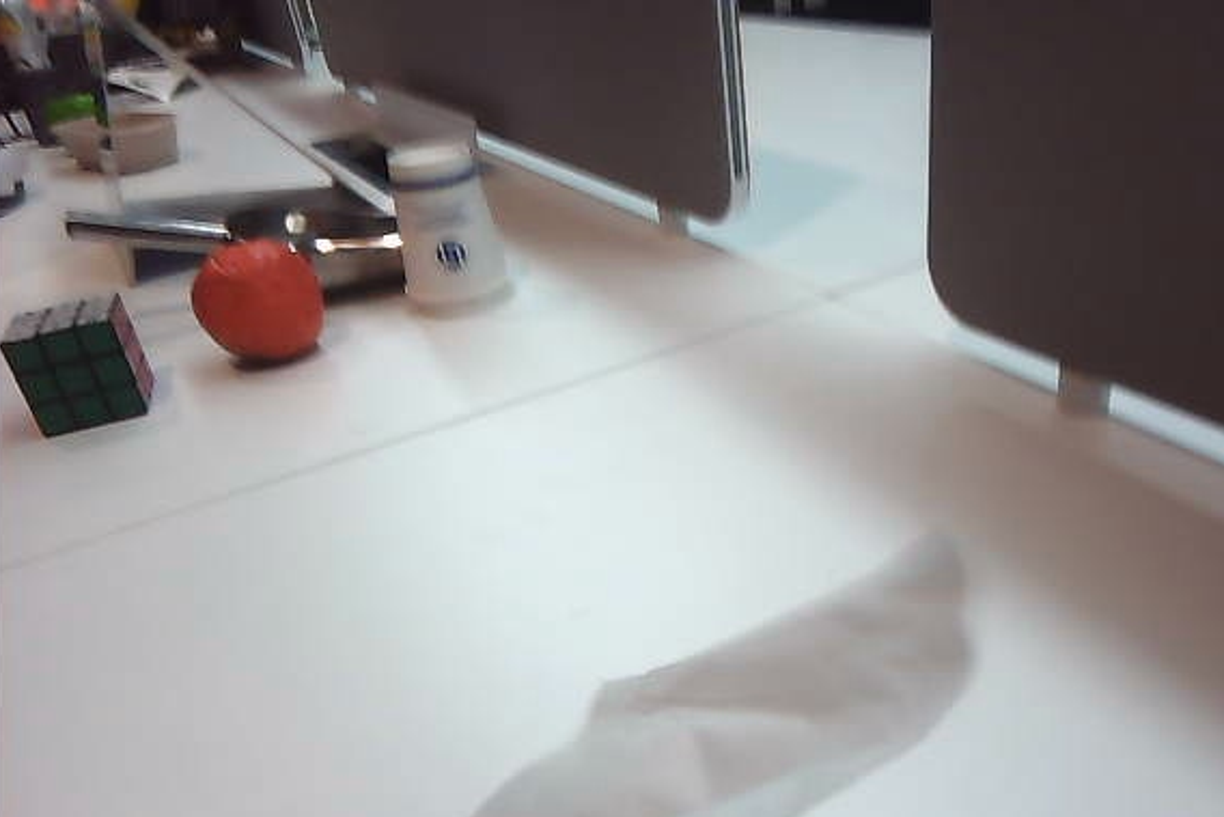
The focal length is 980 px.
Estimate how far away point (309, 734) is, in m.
0.341
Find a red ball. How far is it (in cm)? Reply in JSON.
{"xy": [257, 296], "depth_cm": 58.8}
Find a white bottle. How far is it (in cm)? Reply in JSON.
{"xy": [442, 218], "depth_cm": 63.8}
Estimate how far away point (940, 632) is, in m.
0.352
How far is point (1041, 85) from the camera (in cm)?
41.7
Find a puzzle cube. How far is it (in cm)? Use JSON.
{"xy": [76, 363], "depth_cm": 55.1}
